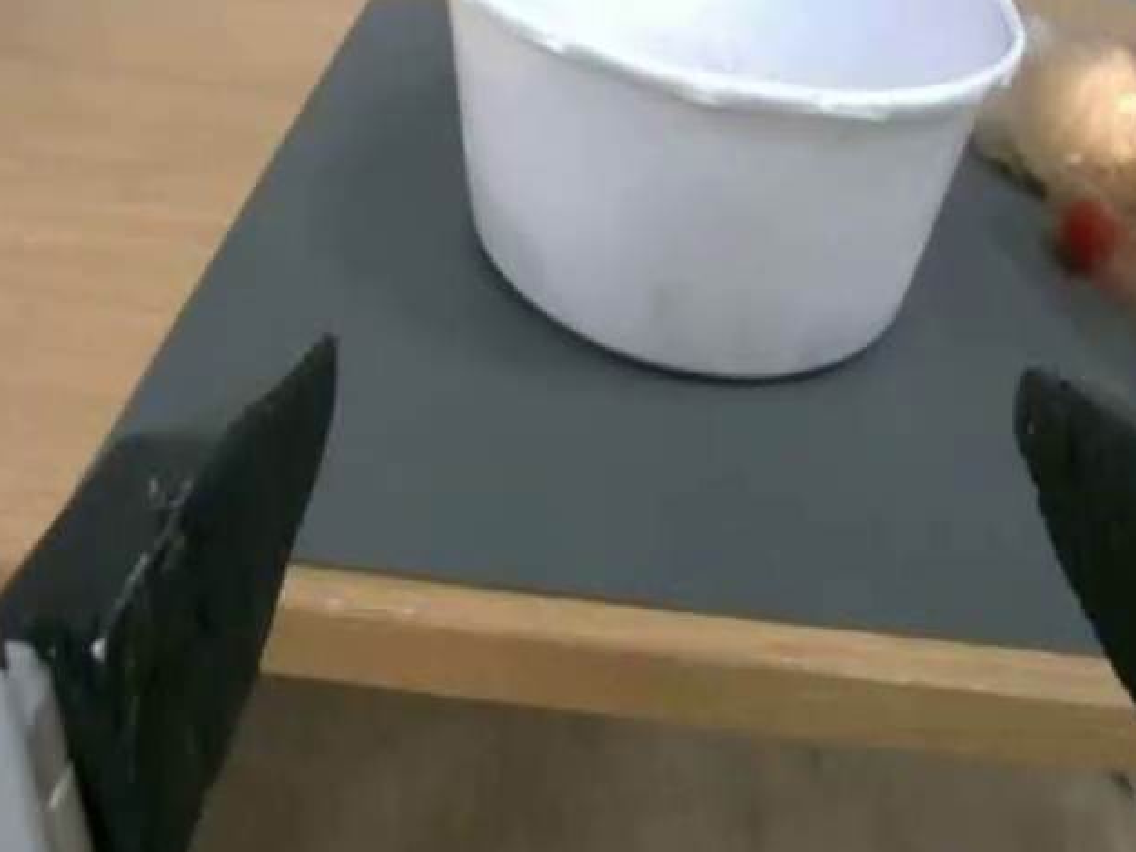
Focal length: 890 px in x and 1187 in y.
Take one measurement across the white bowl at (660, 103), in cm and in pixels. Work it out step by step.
Real size ≈ 18.2 cm
Edge pixels: (450, 22), (938, 211)
Apparent size = √((938 - 450)² + (211 - 22)²) = 523 px
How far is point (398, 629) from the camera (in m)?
0.242
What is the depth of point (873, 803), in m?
1.129
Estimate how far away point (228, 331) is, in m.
0.312
